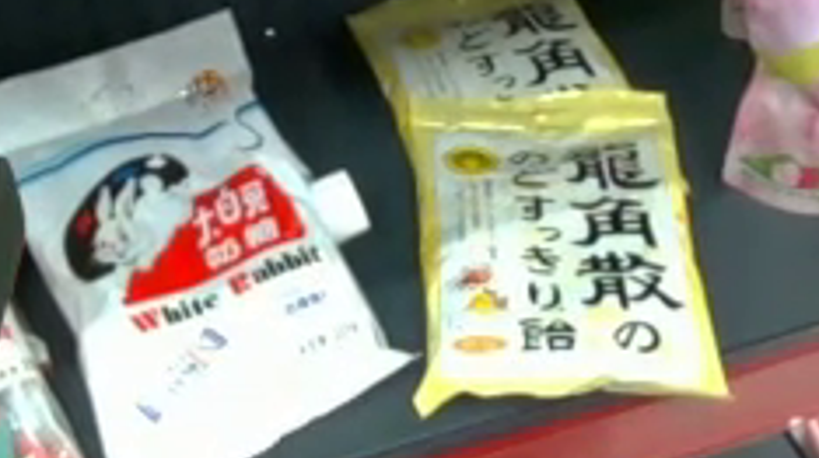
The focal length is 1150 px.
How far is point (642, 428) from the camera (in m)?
0.498
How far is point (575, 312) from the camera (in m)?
0.497
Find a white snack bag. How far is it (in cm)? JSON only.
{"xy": [180, 222], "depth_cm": 50.5}
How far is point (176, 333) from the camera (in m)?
0.476
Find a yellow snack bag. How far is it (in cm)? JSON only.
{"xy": [568, 309], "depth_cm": 49.7}
